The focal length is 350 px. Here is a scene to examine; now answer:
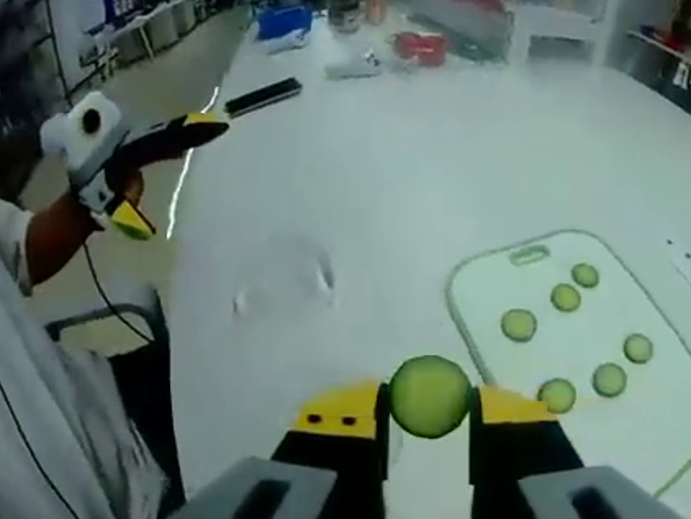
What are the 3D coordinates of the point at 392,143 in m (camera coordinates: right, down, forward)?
(0.064, -0.169, 0.479)

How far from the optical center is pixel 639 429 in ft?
0.59

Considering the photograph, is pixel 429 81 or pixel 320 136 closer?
pixel 320 136

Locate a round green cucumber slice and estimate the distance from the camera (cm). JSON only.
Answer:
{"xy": [429, 395], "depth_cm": 10.7}

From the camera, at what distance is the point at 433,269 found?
0.33m

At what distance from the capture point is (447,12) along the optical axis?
868 millimetres

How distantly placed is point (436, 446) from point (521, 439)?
17.7 cm

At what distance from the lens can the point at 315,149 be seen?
488 mm

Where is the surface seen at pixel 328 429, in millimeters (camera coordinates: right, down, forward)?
(-7, 48, 90)

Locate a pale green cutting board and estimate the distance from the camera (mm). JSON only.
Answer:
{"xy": [662, 406], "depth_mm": 182}

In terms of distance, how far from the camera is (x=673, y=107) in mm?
541

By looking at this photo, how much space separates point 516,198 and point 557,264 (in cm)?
11.0

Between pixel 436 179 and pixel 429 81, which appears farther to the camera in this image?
pixel 429 81

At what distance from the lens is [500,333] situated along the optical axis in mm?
268

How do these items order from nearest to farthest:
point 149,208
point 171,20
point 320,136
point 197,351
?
point 197,351 → point 320,136 → point 149,208 → point 171,20

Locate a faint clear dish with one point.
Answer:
(282, 277)

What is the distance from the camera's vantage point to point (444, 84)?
61.1 cm

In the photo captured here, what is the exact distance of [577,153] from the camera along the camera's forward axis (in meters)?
0.43

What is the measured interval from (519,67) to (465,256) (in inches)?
25.70

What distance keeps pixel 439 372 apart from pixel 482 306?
0.649ft
